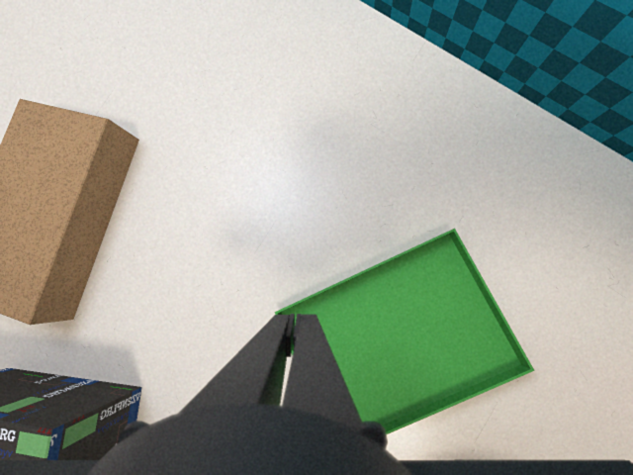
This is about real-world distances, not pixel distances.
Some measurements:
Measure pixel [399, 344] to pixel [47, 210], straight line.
Roughly 25.9 cm
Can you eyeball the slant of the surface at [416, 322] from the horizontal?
Roughly 0 deg
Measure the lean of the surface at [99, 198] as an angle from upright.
Roughly 0 deg
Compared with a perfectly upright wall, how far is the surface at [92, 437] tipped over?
Roughly 0 deg
